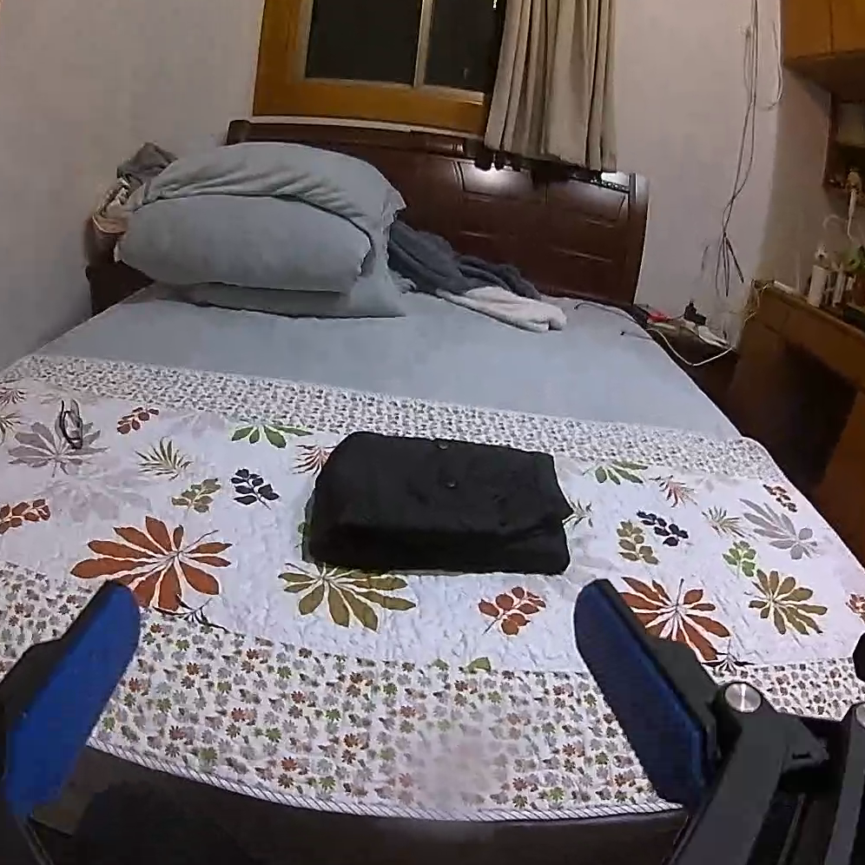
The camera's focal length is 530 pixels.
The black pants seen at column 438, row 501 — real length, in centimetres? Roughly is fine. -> around 34 centimetres
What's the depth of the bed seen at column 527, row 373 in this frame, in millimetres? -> Its depth is about 1238 millimetres.
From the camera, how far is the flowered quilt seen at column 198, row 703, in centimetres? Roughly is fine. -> Around 43 centimetres.
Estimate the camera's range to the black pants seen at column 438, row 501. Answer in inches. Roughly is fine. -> Depth: 25 inches.
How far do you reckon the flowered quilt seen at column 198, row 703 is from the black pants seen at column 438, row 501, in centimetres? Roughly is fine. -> Around 36 centimetres.
